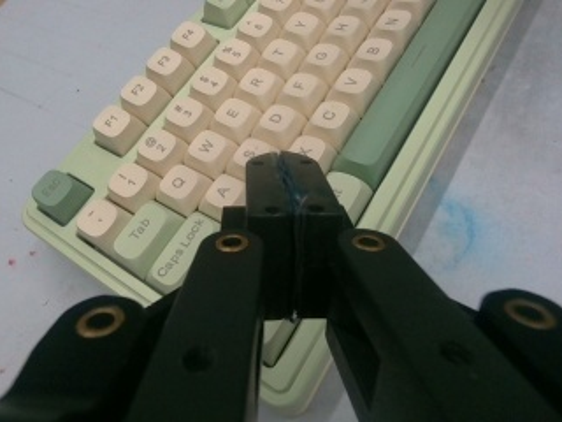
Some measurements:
| farther of point (x=106, y=301) and the keyboard near (x=406, y=108) | The keyboard near (x=406, y=108) |
| farther of point (x=86, y=248) and point (x=452, y=347) | Point (x=86, y=248) |
| point (x=72, y=215) depth from viewpoint | 15 cm |
| point (x=441, y=280) depth value | 14 cm |
| Euclidean the keyboard near (x=406, y=108)–point (x=72, y=215) | 14 cm |
